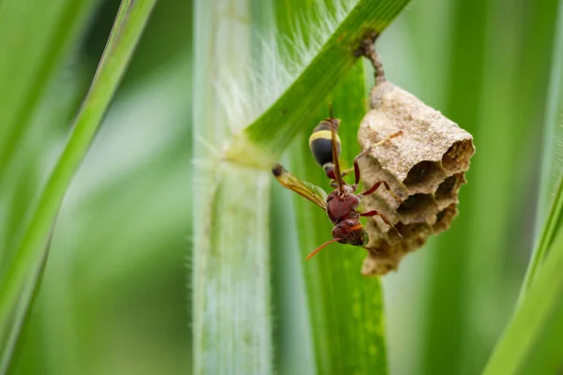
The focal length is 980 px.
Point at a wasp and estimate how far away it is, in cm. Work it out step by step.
Pixel: (342, 190)
Edge pixels: (315, 128), (357, 245)
Apparent size = √((357 - 315)² + (245 - 128)²) = 124 px
Actual size ≈ 1.1 cm
Distance from the camera = focal length × actual size / apparent size = 980 × 1.1 / 124 = 8.7 cm
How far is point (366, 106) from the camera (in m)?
0.08
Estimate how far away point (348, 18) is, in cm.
7.2
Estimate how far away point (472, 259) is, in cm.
10.1
